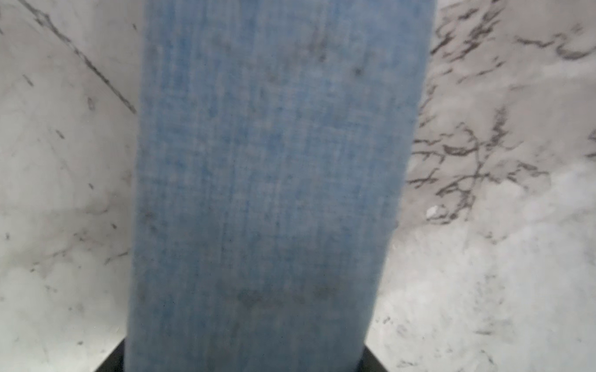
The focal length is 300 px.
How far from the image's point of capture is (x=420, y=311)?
117 mm

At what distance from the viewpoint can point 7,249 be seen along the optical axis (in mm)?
75

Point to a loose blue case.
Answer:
[266,161]

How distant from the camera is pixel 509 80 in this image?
10.6 cm

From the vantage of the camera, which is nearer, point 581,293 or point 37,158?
point 37,158

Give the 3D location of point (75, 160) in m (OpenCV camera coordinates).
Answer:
(-0.065, -0.007, 0.076)

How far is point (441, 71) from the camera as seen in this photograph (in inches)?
3.91

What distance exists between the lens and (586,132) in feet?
0.383

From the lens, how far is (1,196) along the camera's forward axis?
0.236 feet

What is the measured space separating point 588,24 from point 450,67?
1.70 inches

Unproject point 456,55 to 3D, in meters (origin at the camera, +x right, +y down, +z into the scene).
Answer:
(0.046, -0.036, 0.099)

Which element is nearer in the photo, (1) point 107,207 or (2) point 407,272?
(1) point 107,207

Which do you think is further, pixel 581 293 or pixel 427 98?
pixel 581 293

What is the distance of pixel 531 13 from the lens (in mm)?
103

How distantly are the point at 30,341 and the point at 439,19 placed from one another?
159 mm

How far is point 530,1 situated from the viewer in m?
0.102

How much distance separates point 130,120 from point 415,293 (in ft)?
0.360

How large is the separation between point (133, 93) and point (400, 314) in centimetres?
11.3
